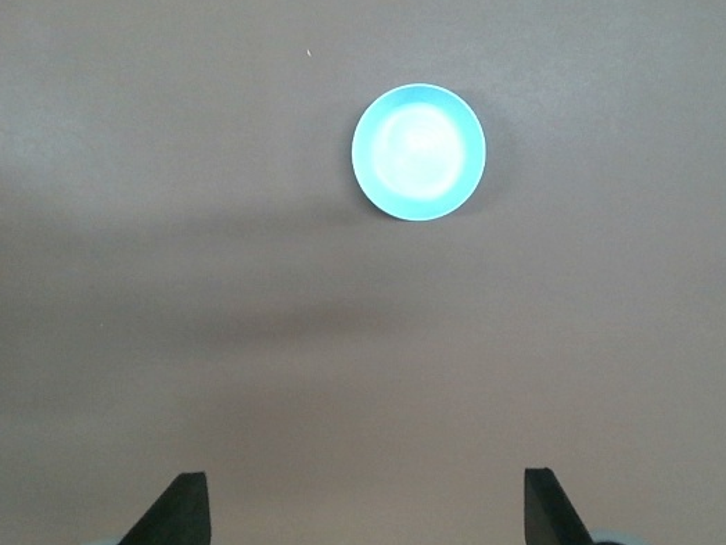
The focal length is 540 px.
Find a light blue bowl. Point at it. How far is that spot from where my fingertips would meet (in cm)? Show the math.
Where the fingertips would meet: at (367, 479), depth ~ 16.4 cm
Light blue bowl: at (419, 153), depth ~ 51.4 cm
Ahead = object depth - fingertip depth = 51.4 - 16.4 = 35.0 cm
Right of the fingertips ~ 2.7 cm
Down from the fingertips ~ -18.5 cm
Total distance = sqrt(ahead**2 + right**2 + down**2) = sqrt(35.0**2 + 2.7**2 + (-18.5)**2) = 39.7 cm
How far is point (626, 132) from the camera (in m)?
0.512
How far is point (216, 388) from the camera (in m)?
0.586
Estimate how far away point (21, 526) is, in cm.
63.4
